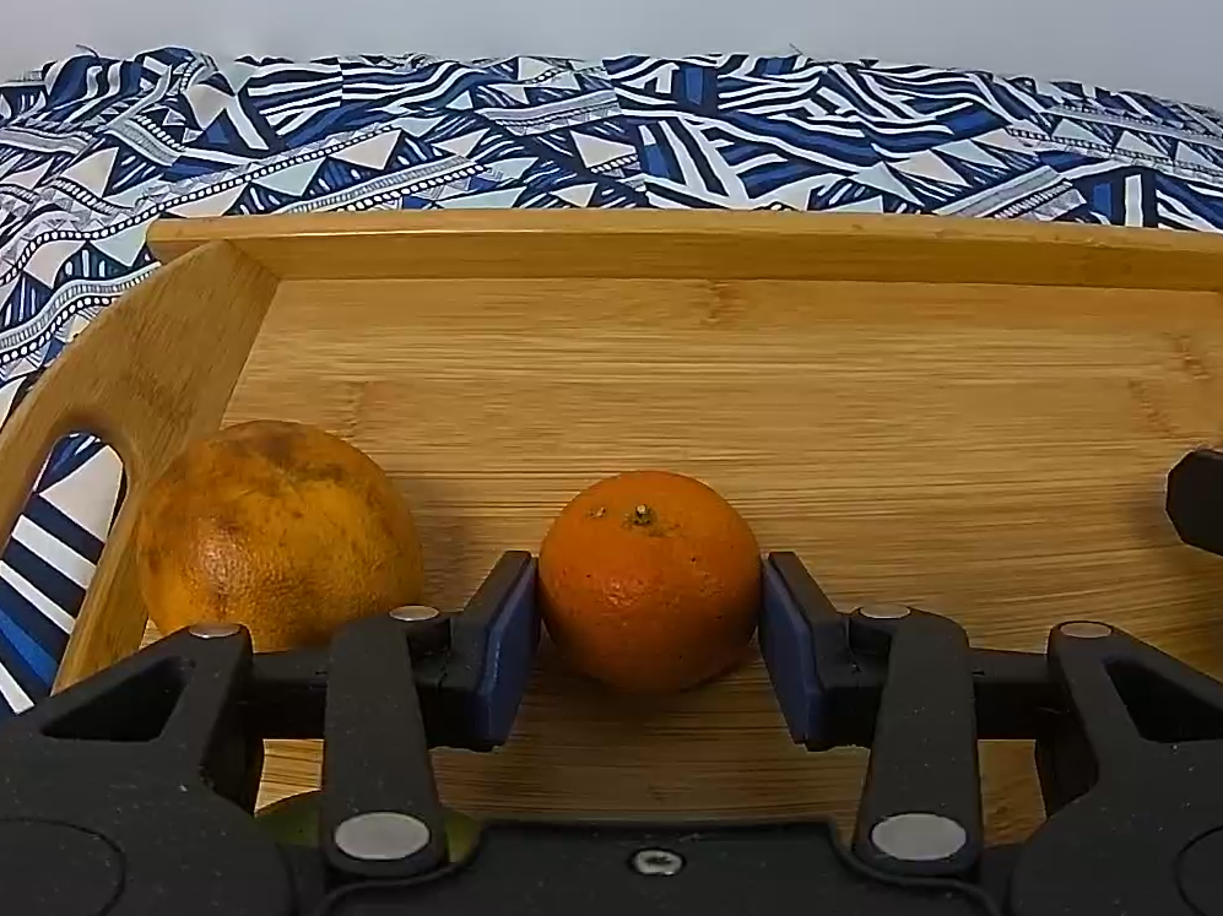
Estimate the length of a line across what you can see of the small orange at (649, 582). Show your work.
True size ≈ 3.7 cm
Edge pixels: (649, 471), (649, 693)
Size in the image = 693 - 471 = 222 px
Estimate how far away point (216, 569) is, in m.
0.13
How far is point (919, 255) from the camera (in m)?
0.25
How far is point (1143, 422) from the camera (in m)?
0.22
